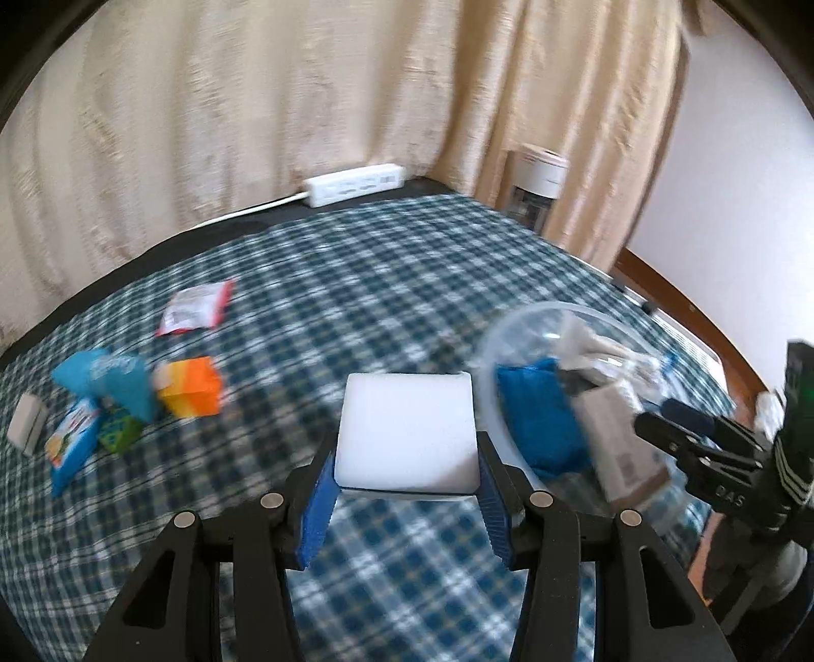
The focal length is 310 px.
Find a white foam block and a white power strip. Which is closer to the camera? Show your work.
White foam block: pixel (405, 428), depth ≈ 10.8 cm
White power strip: pixel (326, 189), depth ≈ 43.5 cm
Compare the depths: 10.8 < 43.5
Closer to the camera: white foam block
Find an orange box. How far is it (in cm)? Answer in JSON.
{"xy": [191, 385], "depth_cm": 18.1}
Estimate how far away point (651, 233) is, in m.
1.809
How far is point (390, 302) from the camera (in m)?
0.301
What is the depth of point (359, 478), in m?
0.098
